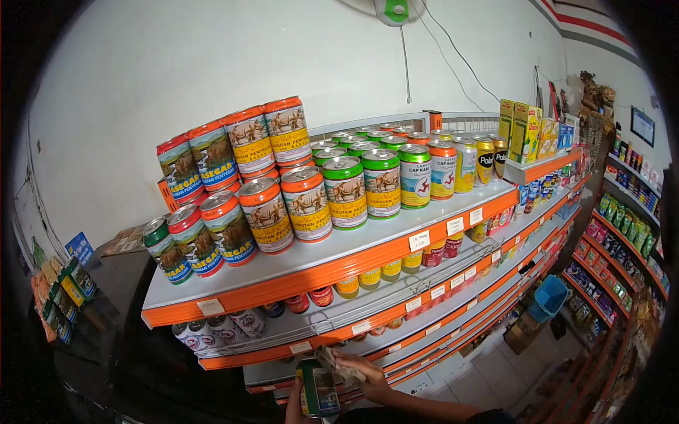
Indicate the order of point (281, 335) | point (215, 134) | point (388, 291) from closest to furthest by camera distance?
1. point (215, 134)
2. point (281, 335)
3. point (388, 291)

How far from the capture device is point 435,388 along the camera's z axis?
1193mm

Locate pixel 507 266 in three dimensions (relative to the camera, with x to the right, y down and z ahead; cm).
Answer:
(73.9, 22.0, 77.1)

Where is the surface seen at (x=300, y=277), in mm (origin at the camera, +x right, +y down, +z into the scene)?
(-66, 88, 310)

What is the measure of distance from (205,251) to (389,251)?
0.29 meters

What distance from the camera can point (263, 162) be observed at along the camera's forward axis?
1.061 ft

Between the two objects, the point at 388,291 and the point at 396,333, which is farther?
the point at 396,333

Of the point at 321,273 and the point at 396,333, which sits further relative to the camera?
the point at 396,333

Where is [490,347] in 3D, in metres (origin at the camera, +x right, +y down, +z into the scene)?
(1.320, 1.176, 1.387)

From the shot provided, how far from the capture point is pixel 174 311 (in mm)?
247

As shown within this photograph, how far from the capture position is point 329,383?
29.1cm

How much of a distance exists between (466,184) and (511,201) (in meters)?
0.15

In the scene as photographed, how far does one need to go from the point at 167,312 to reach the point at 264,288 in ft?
0.61

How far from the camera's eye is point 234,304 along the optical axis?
0.947ft

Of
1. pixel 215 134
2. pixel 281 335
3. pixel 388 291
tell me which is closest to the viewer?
pixel 215 134

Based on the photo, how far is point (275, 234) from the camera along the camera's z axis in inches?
12.40

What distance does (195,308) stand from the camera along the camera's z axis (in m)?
0.27

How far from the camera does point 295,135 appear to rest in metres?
0.32

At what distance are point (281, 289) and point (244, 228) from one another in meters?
0.11

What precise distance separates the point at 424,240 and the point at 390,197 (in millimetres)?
94

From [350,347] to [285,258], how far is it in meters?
0.46

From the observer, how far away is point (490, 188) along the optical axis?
0.46 meters
